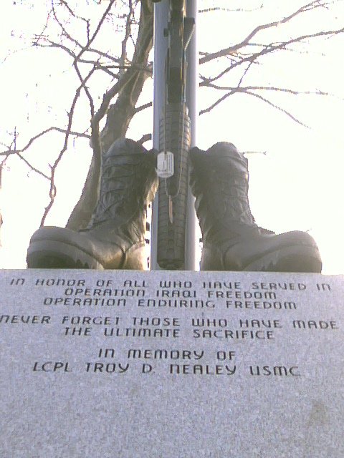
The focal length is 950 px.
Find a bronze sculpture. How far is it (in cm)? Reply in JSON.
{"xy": [210, 207], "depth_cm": 183.3}
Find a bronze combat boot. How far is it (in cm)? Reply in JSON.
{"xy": [107, 217], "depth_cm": 180.5}
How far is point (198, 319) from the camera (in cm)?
143.2
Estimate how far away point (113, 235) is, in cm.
175.0
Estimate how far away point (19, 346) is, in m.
1.39
